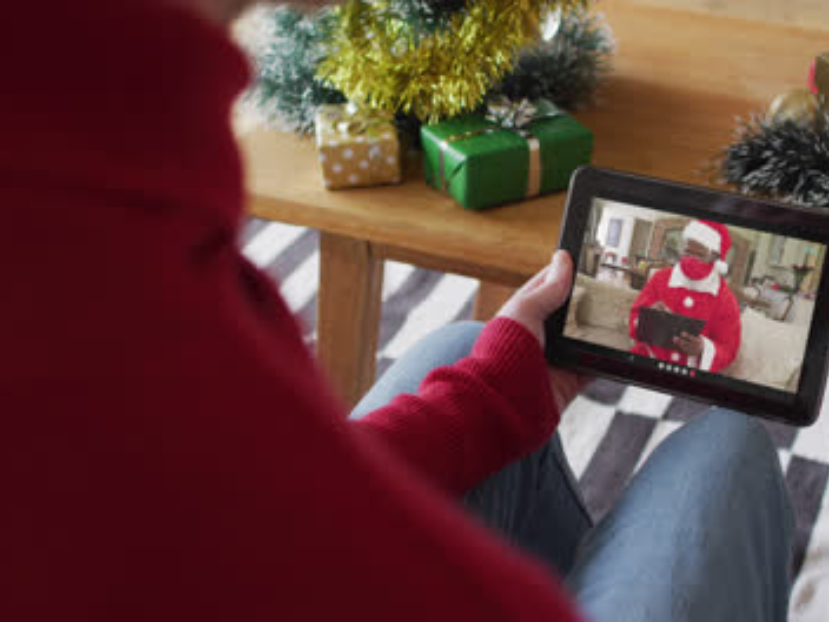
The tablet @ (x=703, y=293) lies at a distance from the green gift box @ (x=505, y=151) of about 0.20 m.
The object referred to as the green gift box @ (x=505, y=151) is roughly 0.13 m long.
